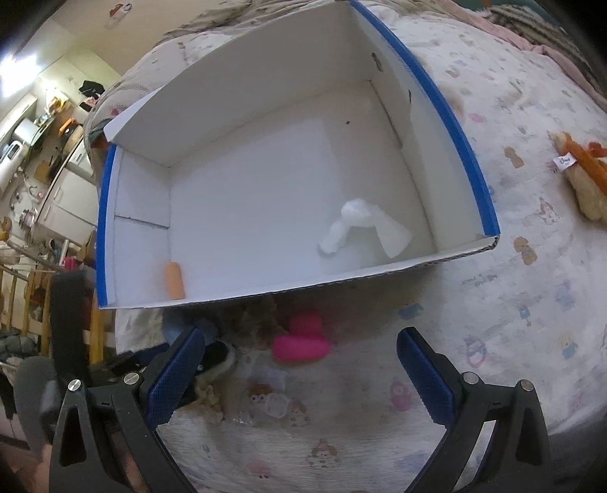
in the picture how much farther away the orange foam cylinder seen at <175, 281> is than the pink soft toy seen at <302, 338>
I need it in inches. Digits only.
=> 4.1
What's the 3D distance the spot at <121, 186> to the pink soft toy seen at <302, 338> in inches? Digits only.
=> 11.4
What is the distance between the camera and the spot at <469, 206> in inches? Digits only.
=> 3.5
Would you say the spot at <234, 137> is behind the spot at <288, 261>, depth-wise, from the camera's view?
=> Yes
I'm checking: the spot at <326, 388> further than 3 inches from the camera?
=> Yes
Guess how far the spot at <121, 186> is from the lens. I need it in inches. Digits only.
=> 9.0
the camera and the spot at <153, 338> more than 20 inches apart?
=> No
